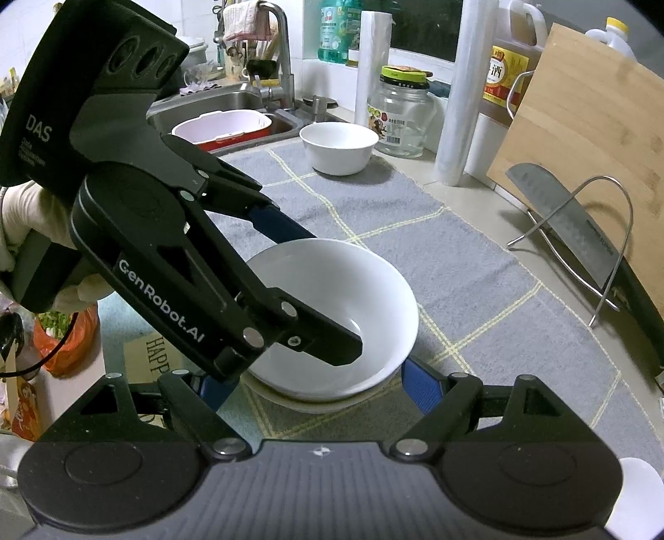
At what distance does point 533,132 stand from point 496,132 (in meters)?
0.115

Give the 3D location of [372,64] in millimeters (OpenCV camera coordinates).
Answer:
(89, -388, 439)

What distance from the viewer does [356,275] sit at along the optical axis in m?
0.188

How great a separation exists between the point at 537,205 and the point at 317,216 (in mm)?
260

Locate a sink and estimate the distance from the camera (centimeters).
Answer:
(220, 104), 88.6 centimeters

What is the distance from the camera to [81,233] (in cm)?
7.2

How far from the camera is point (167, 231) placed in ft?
0.292

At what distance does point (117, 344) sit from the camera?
22.8 cm

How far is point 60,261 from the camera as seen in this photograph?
0.377ft

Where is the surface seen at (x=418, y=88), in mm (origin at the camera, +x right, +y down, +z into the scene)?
(149, -300, 387)

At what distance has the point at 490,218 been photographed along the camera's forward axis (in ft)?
1.210

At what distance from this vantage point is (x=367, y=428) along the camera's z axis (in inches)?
7.59

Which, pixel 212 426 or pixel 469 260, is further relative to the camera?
pixel 469 260

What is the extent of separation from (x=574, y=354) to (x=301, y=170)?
41.5 centimetres

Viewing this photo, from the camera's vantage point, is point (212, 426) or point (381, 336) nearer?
point (212, 426)

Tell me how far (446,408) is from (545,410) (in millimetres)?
31

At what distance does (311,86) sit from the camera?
738mm

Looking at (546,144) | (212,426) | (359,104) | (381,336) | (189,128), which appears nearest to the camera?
(212,426)
